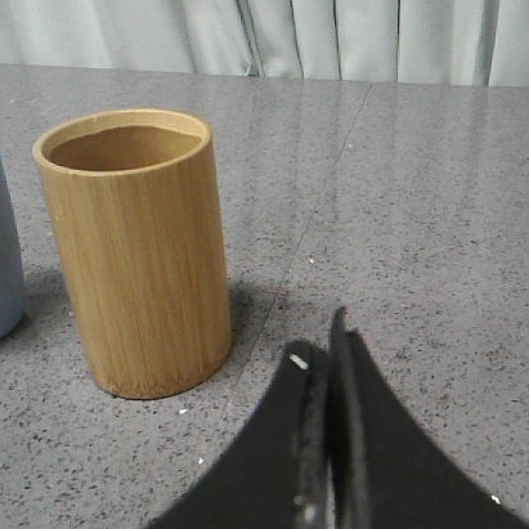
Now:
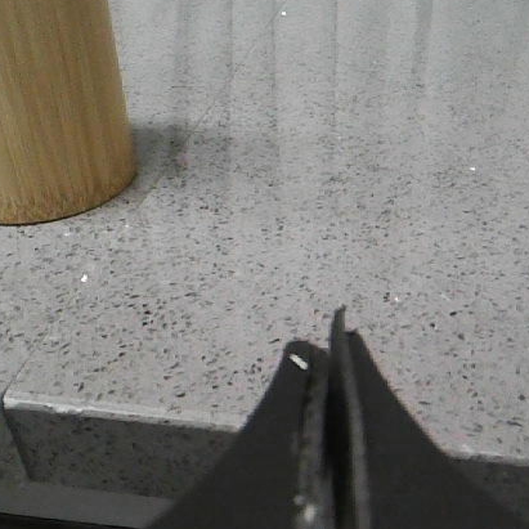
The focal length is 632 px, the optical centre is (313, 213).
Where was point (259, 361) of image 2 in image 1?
out of view
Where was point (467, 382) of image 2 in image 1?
out of view
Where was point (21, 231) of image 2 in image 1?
[146, 406]
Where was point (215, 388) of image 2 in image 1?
out of view
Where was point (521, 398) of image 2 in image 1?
out of view
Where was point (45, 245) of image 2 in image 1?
[167, 422]
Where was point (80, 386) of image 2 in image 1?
out of view
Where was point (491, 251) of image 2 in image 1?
out of view
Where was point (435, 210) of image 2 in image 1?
[487, 397]
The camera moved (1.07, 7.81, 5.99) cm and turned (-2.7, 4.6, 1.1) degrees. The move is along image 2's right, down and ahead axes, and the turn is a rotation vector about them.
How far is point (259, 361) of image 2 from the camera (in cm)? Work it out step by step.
In image 1: out of view, so can't triangulate
Estimated depth ≈ 20.1 cm
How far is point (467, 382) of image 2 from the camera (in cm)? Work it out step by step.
In image 1: out of view, so can't triangulate
Estimated depth ≈ 19.3 cm
